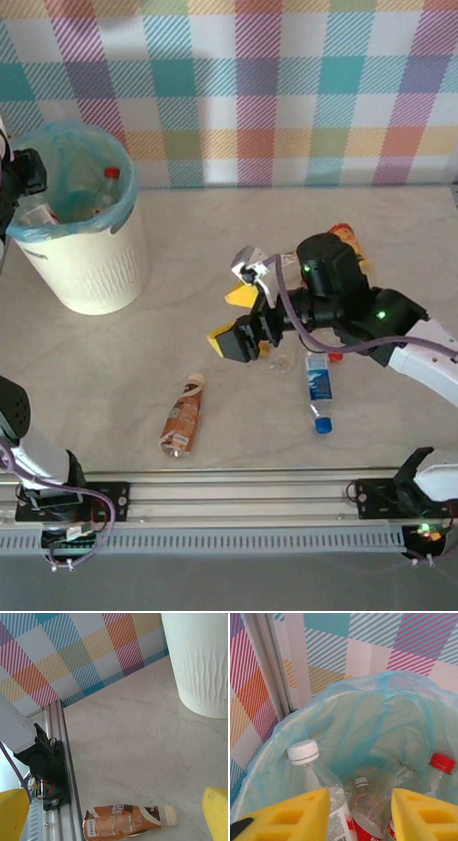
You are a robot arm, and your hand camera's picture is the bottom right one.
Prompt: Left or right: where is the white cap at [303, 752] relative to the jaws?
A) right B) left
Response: B

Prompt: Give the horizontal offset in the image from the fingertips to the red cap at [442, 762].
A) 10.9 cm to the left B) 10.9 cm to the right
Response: B

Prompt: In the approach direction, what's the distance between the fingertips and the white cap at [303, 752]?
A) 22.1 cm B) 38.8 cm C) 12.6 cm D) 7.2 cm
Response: D

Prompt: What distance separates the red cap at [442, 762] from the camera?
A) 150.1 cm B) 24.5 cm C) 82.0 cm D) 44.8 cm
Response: B

